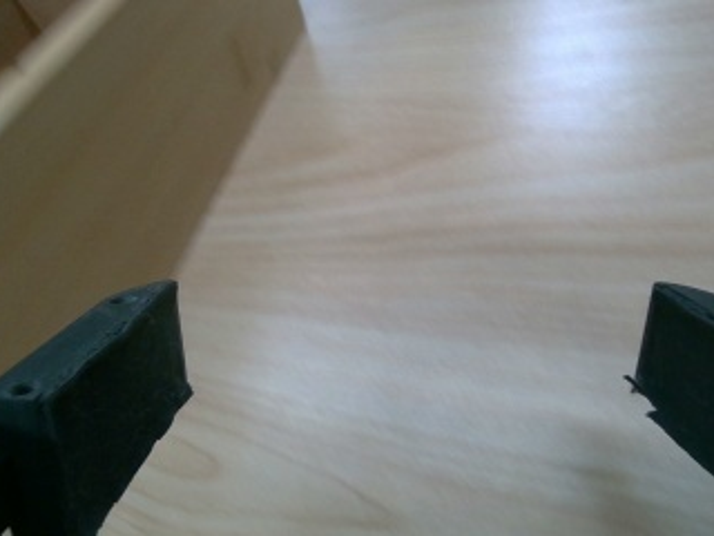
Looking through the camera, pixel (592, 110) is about 7.0 inches away.
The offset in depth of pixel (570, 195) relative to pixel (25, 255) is 1.1 inches.
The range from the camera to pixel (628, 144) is 6.5 inches.
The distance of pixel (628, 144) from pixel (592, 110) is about 0.8 inches.
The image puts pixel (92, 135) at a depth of 5.7 inches.
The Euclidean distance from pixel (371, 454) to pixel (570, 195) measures 4.1 inches.
